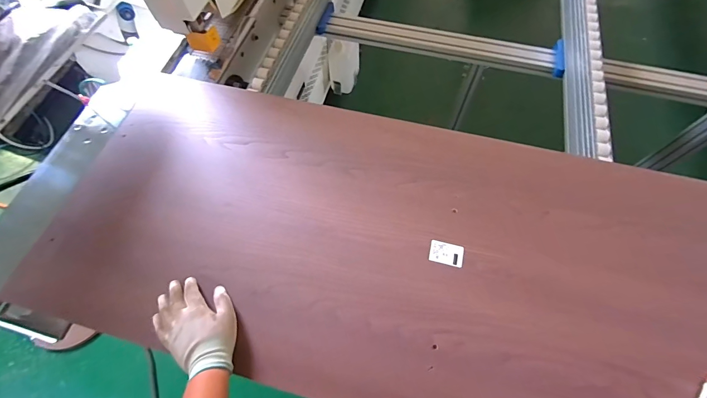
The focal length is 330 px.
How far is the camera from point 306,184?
676mm

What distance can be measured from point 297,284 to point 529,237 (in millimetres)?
440

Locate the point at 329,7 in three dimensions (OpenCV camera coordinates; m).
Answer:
(-0.082, -0.660, 1.146)

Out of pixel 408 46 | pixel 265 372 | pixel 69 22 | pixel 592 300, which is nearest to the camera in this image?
pixel 265 372

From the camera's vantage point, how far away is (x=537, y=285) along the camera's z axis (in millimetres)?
600

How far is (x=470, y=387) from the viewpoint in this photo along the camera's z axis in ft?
1.729

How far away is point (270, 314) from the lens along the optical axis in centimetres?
56.9

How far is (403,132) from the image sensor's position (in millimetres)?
709

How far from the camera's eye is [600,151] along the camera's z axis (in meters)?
0.742

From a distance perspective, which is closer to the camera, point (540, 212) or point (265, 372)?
point (265, 372)

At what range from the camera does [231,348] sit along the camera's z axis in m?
0.525

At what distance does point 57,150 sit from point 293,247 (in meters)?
0.596

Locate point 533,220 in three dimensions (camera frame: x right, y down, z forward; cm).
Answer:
(34.7, 4.1, 64.0)

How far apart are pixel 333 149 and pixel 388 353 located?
0.414 meters

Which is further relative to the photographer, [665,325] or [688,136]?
[688,136]

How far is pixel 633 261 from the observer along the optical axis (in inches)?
24.47

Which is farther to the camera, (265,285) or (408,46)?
(408,46)

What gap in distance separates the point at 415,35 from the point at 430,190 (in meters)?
0.696

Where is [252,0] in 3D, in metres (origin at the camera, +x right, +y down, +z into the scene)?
(-0.298, -0.584, 0.980)

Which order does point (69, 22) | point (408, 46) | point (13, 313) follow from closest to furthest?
1. point (69, 22)
2. point (13, 313)
3. point (408, 46)

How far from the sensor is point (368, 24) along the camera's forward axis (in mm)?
1110

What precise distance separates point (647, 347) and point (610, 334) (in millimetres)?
56

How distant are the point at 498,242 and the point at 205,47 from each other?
838 millimetres
